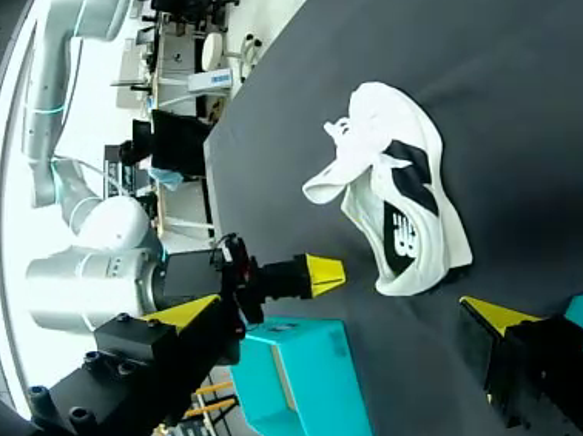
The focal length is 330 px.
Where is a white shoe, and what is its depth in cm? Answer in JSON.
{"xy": [392, 188], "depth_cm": 35.6}
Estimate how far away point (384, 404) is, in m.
0.483
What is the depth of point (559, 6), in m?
0.266
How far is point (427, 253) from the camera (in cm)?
34.5
